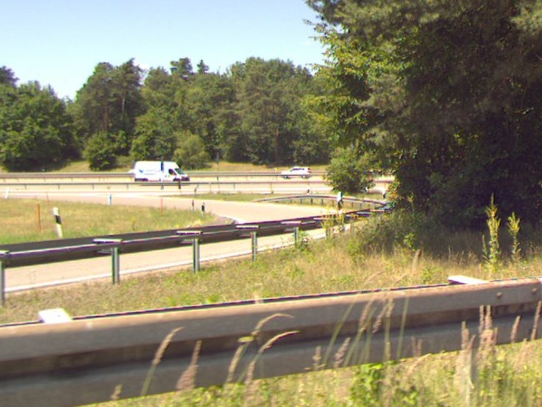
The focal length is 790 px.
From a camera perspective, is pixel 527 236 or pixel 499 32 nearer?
pixel 527 236

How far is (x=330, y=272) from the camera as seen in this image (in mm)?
9541

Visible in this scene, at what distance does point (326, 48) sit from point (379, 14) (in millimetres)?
9210

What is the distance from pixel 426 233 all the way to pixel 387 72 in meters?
5.55

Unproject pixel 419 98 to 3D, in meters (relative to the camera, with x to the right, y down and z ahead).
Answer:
(2.90, -1.94, 14.95)

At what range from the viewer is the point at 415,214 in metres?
13.2

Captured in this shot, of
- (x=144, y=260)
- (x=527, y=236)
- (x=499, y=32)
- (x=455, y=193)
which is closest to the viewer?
(x=527, y=236)

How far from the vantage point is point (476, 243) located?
11.4 metres

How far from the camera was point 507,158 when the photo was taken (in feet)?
44.2

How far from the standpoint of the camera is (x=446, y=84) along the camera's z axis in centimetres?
1351

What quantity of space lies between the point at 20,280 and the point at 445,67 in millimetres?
7360

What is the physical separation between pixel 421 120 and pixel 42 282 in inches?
260

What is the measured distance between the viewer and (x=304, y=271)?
31.8ft

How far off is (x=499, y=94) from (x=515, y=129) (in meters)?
2.62

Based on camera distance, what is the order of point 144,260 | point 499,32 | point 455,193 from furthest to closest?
1. point 144,260
2. point 455,193
3. point 499,32

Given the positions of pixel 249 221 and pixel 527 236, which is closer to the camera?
pixel 527 236

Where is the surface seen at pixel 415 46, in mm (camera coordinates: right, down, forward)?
(2473, -2555, 13040)

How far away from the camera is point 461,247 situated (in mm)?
11442

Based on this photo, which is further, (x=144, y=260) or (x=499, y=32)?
(x=144, y=260)

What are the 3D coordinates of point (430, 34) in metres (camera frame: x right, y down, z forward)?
(2.63, -2.64, 12.55)

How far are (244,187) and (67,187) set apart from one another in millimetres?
20111

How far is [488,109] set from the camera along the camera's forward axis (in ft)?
43.8

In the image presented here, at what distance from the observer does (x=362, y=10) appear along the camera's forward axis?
9.60 metres
